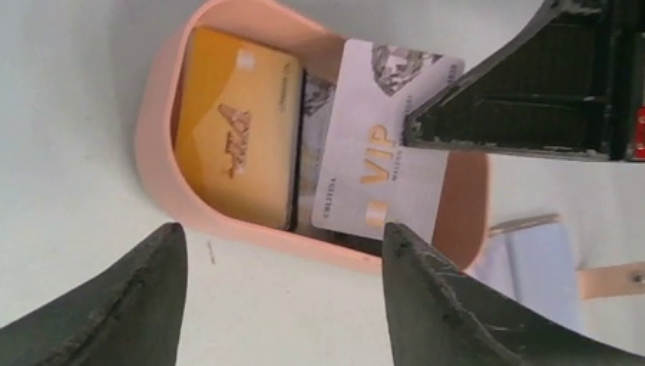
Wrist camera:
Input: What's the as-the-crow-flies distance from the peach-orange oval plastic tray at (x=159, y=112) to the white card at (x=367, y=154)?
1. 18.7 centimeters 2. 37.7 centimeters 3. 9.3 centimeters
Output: 3.
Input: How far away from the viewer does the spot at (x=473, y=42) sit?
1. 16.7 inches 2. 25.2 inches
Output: 1.
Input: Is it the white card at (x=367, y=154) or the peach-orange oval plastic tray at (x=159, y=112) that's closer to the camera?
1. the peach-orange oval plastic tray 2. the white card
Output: 1.
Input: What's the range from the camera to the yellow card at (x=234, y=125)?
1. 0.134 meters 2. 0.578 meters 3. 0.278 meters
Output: 3.
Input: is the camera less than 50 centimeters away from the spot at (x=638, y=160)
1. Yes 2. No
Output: 1.
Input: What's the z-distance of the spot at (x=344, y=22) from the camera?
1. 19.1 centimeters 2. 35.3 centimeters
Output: 2.
